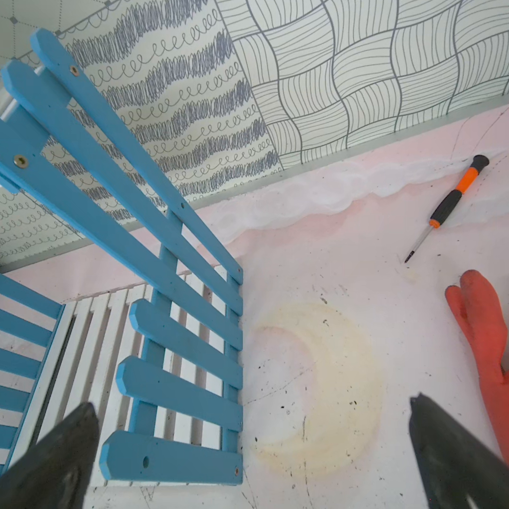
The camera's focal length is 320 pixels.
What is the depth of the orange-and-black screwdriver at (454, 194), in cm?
34.2
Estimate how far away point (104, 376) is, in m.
0.380
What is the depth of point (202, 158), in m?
0.481
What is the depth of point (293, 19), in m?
0.346
